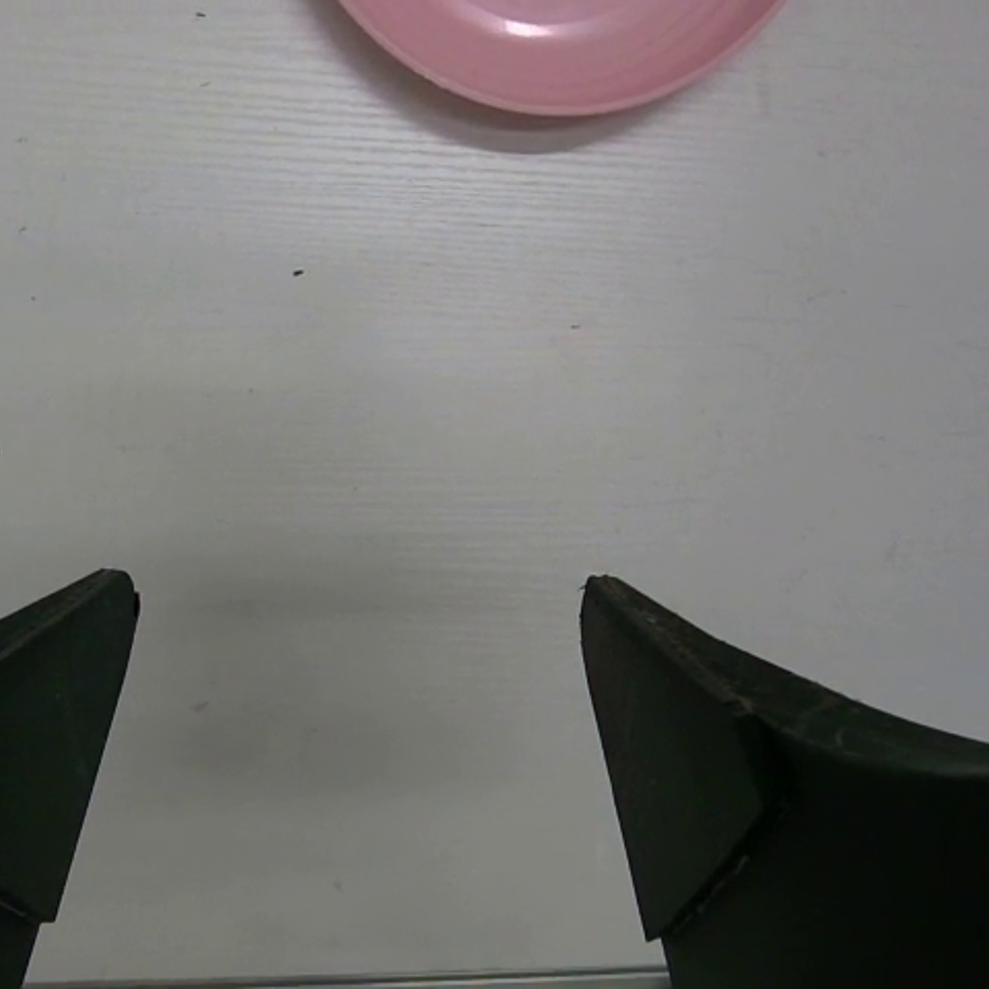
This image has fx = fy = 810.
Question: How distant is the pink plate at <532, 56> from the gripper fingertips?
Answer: about 23.9 centimetres

